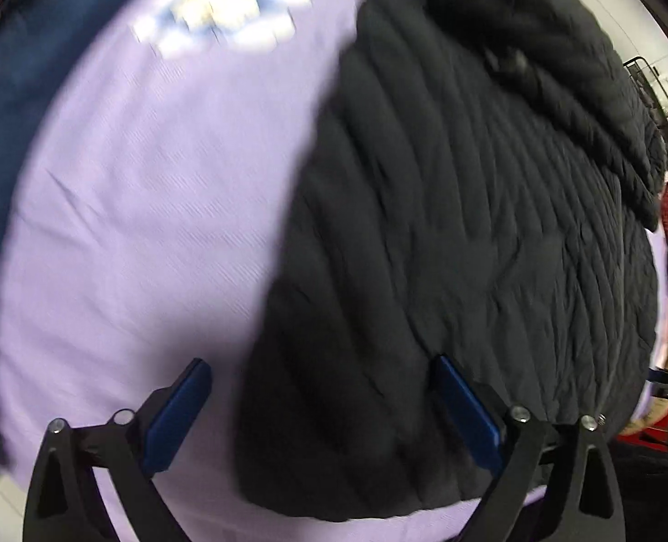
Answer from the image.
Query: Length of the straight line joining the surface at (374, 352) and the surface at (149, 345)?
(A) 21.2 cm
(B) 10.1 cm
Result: B
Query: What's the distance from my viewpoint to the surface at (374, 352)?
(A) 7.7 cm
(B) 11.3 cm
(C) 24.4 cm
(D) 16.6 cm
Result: B
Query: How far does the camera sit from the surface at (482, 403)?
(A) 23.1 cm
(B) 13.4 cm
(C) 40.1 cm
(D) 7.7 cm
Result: D
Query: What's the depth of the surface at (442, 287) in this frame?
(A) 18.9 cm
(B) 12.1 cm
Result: B
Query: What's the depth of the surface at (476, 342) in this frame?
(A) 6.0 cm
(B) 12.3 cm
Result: B
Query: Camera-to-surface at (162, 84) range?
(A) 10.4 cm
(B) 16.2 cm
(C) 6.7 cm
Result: A
